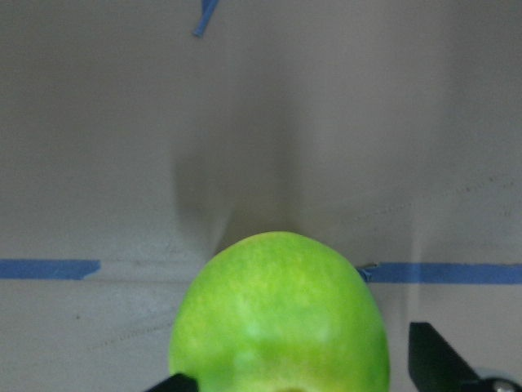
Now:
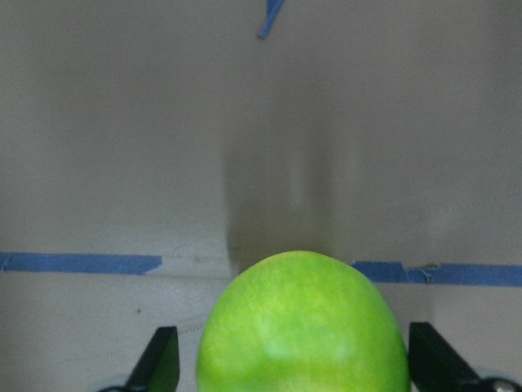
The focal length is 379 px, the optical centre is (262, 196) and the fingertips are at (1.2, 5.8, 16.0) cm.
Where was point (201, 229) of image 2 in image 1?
[141, 232]
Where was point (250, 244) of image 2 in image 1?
[194, 247]
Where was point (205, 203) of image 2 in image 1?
[145, 205]
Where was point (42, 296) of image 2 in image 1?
out of view
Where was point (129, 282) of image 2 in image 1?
[65, 287]
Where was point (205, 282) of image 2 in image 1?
[146, 286]
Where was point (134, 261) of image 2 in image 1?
[70, 266]
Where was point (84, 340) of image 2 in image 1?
[19, 349]
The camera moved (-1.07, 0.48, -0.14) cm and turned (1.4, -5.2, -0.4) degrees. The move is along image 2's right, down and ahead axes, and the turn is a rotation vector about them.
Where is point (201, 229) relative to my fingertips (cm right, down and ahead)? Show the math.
In image 1: (141, 232)
Lens distortion: small
Corrected for the turn = (141, 232) rotated by (-1.4, 5.2, 0.4) degrees = (177, 240)
Parallax in x = 177 − 201 = -24 px
Pixels from centre = 177 − 262 = -85 px
Depth = (focal length × move right − pixels from centre × move ahead) / parallax = (379 × (-1.07) − (-85) × (-0.14)) / (-24) = (-405.53 − 11.9) / (-24) = -417.43 / (-24) = 17.4 cm
Right of the camera = (x − centre x) × depth / focal length = (201 − 262) × 17.4 / 379 = -2.8 cm
Down from the camera = (y − centre y) × depth / focal length = (229 − 196) × 17.4 / 379 = 1.5 cm
From the fingertips = (right, down, depth) − fingertips = (-2.8, 1.5, 17.4) − (1.2, 5.8, 16.0) = (-4.0, -4.3, 1.4) cm
If I closed now, would that point be between the fingertips? no
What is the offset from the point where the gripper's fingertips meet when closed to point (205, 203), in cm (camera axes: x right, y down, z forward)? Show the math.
In image 1: (145, 205)
Lens distortion: small
Corrected for the turn = (145, 205) rotated by (-1.4, 5.2, 0.4) degrees = (182, 213)
Parallax in x = 182 − 205 = -23 px
Pixels from centre = 182 − 262 = -80 px
Depth = (focal length × move right − pixels from centre × move ahead) / parallax = (379 × (-1.07) − (-80) × (-0.14)) / (-23) = (-405.53 − 11.2) / (-23) = -416.73 / (-23) = 18.1 cm
Right of the camera = (x − centre x) × depth / focal length = (205 − 262) × 18.1 / 379 = -2.7 cm
Down from the camera = (y − centre y) × depth / focal length = (203 − 196) × 18.1 / 379 = 0.3 cm
From the fingertips = (right, down, depth) − fingertips = (-2.7, 0.3, 18.1) − (1.2, 5.8, 16.0) = (-3.9, -5.5, 2.1) cm
If I closed now, would that point be between the fingertips? no
